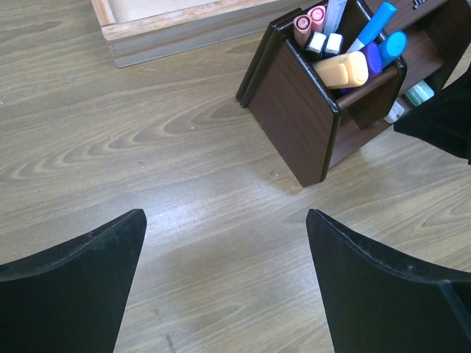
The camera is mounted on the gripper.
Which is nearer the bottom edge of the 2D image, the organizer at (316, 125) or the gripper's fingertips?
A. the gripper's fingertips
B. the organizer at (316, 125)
A. the gripper's fingertips

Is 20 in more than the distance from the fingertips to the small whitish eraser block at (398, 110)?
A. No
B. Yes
B. Yes

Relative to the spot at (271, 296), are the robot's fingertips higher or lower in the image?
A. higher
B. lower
A. higher

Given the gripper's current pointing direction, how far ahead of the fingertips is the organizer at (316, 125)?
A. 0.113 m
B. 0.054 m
A. 0.113 m

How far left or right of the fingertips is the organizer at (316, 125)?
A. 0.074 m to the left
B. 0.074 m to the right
B. 0.074 m to the right

